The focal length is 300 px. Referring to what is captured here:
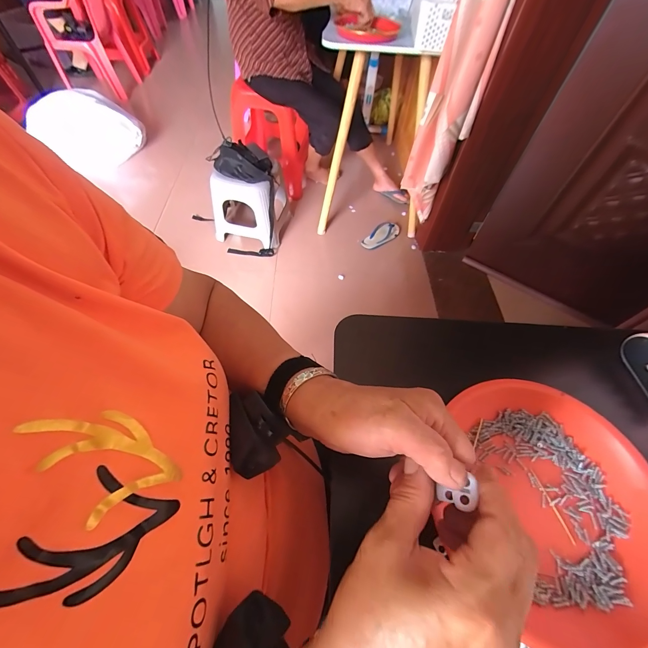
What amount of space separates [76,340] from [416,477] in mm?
208

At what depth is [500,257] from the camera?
1.403 metres

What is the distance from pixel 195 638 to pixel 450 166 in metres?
1.320

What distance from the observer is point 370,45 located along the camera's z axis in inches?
38.68

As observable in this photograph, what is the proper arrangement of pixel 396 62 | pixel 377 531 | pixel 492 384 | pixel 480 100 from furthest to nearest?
pixel 396 62, pixel 480 100, pixel 492 384, pixel 377 531

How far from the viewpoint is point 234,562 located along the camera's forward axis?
20.0 centimetres

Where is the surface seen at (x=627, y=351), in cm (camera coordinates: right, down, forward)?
(33.3, 3.0, 33.5)

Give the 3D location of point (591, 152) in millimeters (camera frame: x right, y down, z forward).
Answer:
(822, -525, 936)

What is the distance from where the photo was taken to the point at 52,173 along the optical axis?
16.9cm

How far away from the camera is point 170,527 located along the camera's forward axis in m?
0.164

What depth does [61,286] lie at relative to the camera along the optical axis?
15.6cm

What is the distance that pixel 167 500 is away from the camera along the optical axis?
6.64 inches

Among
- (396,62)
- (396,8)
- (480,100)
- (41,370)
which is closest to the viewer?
(41,370)

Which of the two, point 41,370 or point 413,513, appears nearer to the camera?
point 41,370

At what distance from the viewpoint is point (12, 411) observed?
5.30 inches

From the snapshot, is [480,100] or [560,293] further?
[560,293]

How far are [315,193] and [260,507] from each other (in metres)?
1.802

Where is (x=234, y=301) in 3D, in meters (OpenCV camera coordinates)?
(-0.098, -0.024, 0.333)

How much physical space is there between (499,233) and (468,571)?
1504mm

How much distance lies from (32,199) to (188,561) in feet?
0.679

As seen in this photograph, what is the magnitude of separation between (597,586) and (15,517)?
0.372 meters

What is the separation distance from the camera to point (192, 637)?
156 mm

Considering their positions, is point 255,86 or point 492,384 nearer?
point 492,384
